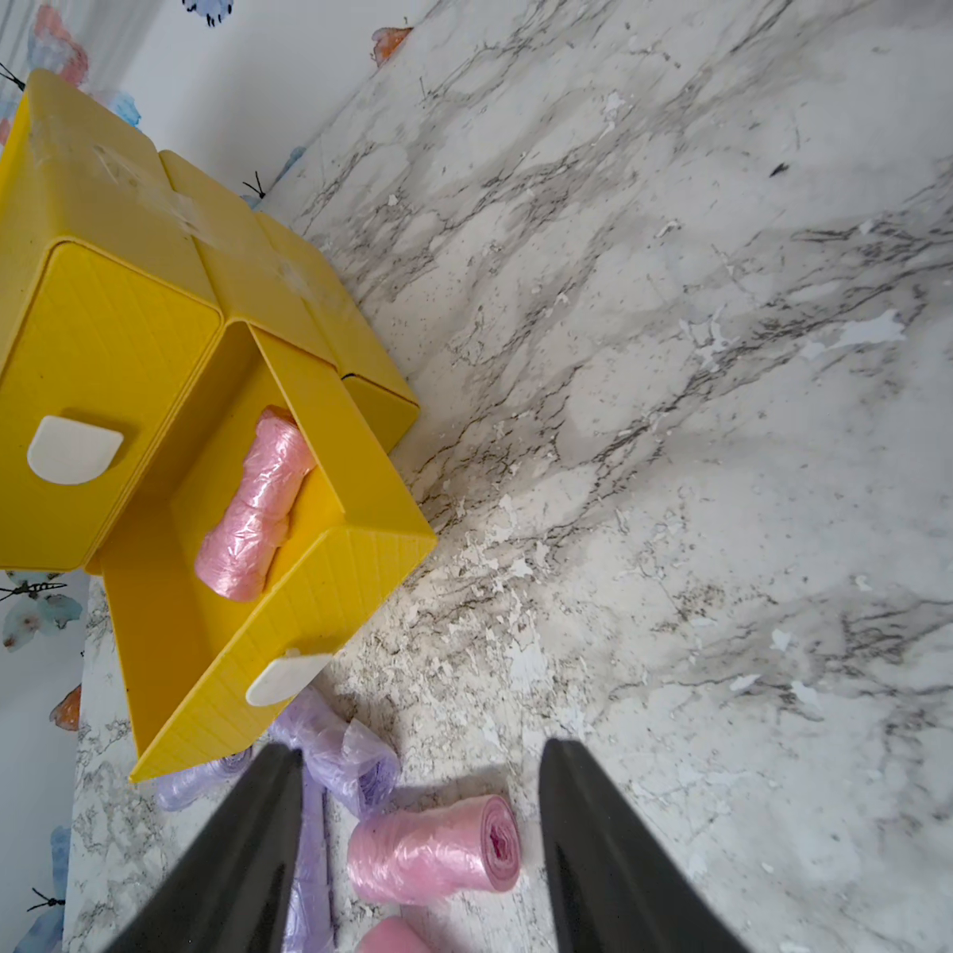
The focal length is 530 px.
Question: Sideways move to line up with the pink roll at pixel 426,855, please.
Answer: Right: 0.9 centimetres

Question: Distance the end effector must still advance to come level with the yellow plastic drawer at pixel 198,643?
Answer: 18.4 centimetres

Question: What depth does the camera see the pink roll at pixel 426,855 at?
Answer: 26.9 centimetres

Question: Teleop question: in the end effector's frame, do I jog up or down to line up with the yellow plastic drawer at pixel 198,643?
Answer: Down

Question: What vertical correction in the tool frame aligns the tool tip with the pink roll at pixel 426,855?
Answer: Down: 19.3 centimetres

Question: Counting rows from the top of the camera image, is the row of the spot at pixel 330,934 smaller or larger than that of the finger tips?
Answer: Larger

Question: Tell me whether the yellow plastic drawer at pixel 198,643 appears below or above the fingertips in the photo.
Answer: Above

